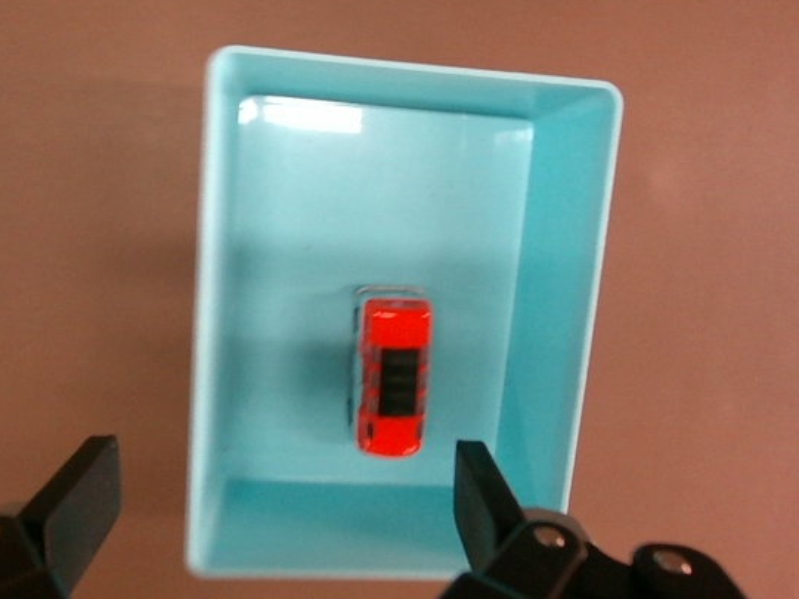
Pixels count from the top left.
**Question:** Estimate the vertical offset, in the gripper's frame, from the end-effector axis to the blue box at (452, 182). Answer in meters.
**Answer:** 0.077 up

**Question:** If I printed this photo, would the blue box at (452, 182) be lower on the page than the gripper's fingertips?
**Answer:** no

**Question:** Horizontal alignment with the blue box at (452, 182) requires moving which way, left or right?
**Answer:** right

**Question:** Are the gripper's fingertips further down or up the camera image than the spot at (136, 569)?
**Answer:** up

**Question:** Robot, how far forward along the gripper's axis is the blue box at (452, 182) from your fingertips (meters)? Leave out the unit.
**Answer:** 0.286

